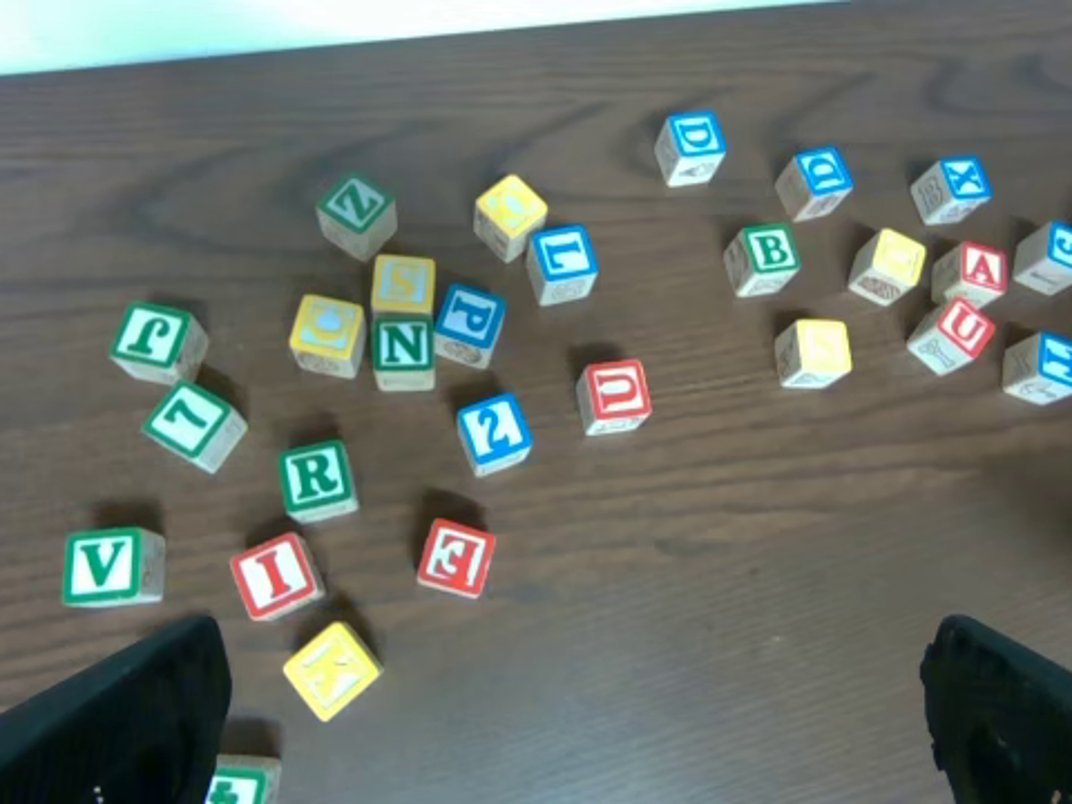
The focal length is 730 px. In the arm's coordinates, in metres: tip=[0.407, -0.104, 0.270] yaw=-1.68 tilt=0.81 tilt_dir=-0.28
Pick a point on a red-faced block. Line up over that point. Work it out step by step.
Red-faced block: pixel (275, 570)
Spot straight below the gripper: (462, 659)
Offset right in the image ≈ -0.085 m
Offset up in the image ≈ 0.035 m
Image right, in the arm's axes = (cos(yaw), sin(yaw)) = (cos(-1.68), sin(-1.68)) = (-0.109, -0.994)
Image up, in the arm's axes = (-sin(yaw), cos(yaw)) = (0.994, -0.109)
Move = offset right × image right + offset up × image up = -0.085 × (-0.109, -0.994) + 0.035 × (0.994, -0.109) = (0.044, 0.081) m
Goal = tip + move = (0.407, -0.104) + (0.044, 0.081) = (0.451, -0.023) m
Length of the move = √(0.044² + 0.081²) = 0.092 m
Lined up before moving (within 0.02 m)? 0.092 ≥ 0.02, so no
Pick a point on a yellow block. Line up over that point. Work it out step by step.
Yellow block: pixel (333, 668)
Spot straight below the gripper: (462, 659)
Offset right in the image ≈ -0.057 m
Offset up in the image ≈ -0.005 m
Image right, in the arm's axes = (cos(yaw), sin(yaw)) = (cos(-1.68), sin(-1.68)) = (-0.109, -0.994)
Image up, in the arm's axes = (-sin(yaw), cos(yaw)) = (0.994, -0.109)
Move = offset right × image right + offset up × image up = -0.057 × (-0.109, -0.994) + (-0.005) × (0.994, -0.109) = (0.001, 0.057) m
Goal = tip + move = (0.407, -0.104) + (0.001, 0.057) = (0.408, -0.047) m
Length of the move = √(0.001² + 0.057²) = 0.057 m
Lined up before moving (within 0.02 m)? 0.057 ≥ 0.02, so no
